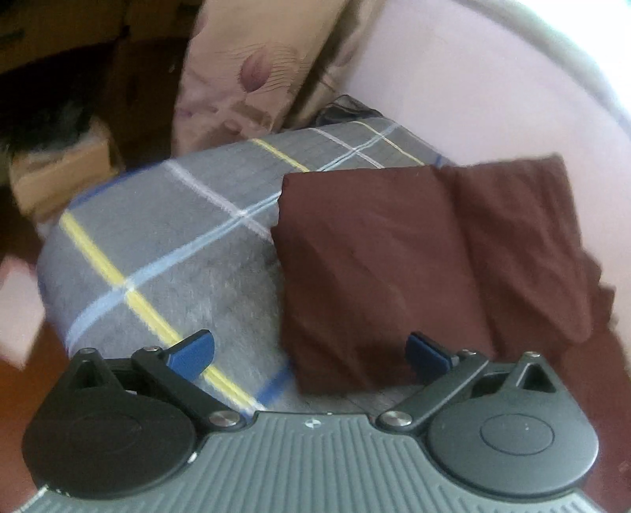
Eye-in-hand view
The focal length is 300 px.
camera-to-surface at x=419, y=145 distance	51 centimeters.
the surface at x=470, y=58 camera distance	41 centimeters.
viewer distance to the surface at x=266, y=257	22 centimeters.
